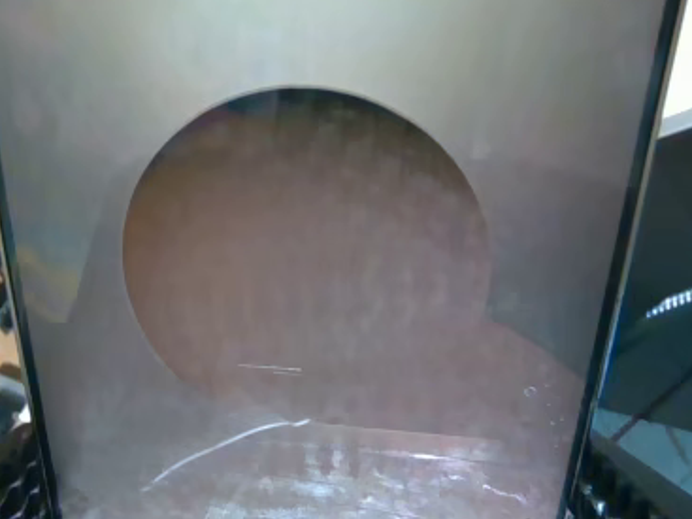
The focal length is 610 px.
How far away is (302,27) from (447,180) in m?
0.026

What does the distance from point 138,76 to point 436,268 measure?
4.5 centimetres

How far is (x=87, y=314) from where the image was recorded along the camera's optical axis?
3.26 inches

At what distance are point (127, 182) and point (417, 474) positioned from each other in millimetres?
58

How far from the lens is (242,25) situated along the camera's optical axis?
7.1 cm

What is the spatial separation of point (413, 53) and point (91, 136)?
4.1cm

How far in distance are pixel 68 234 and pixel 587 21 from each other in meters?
0.069

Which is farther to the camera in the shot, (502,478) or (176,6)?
(502,478)

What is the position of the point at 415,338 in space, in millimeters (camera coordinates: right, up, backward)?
(9, -11, -84)

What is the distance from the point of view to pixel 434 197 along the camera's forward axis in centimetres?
7.8

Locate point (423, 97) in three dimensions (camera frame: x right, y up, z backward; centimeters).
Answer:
(0.9, 2.0, -7.3)

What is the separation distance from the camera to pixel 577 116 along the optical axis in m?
0.074

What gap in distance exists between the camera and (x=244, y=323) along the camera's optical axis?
84 millimetres

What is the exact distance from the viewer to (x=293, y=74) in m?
0.073

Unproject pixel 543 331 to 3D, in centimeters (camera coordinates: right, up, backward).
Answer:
(2.6, -1.0, -8.3)

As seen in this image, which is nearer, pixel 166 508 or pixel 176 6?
pixel 176 6

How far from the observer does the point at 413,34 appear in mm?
71

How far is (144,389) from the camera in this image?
0.284ft

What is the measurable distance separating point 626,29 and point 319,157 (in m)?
0.038

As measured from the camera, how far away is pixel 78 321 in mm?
83

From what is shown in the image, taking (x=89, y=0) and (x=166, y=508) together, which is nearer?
(x=89, y=0)
